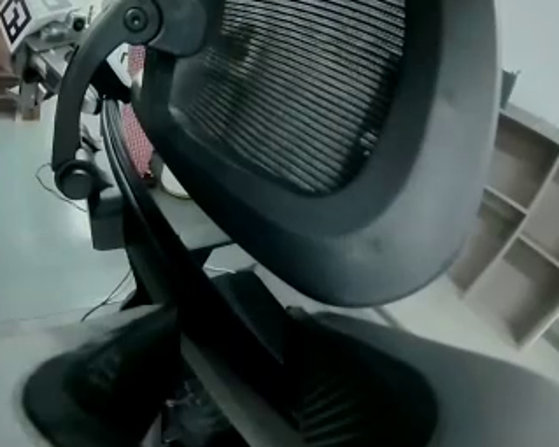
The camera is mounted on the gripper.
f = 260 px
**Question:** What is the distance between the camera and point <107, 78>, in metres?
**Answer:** 0.265

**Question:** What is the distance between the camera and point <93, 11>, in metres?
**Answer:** 2.591

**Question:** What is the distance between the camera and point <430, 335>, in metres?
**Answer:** 0.661

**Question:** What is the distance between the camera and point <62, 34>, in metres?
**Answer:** 0.202

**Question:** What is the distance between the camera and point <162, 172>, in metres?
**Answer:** 1.404

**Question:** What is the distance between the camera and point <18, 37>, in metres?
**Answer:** 0.163

